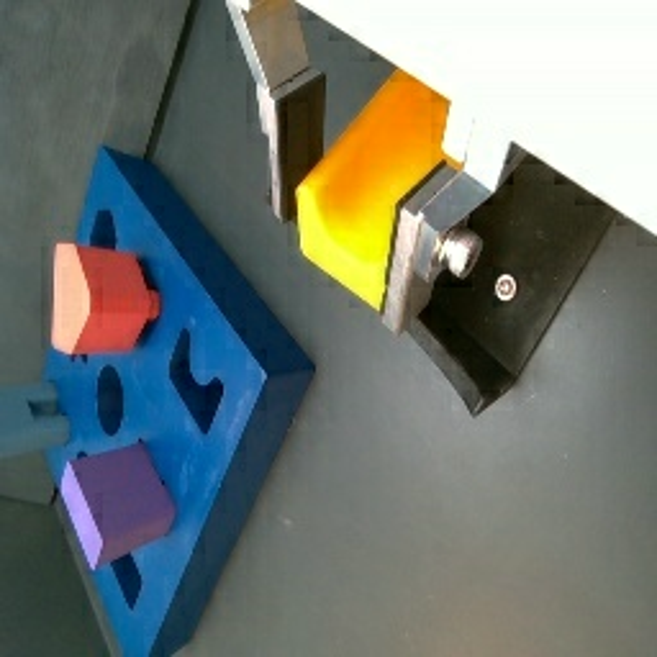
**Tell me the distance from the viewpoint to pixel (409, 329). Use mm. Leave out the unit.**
173

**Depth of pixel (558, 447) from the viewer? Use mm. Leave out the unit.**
191

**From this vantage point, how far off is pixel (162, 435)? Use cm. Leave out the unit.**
28.4

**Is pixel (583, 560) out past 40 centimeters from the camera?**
No.

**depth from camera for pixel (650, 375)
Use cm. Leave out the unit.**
17.2

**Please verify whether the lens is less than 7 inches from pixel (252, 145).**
No.

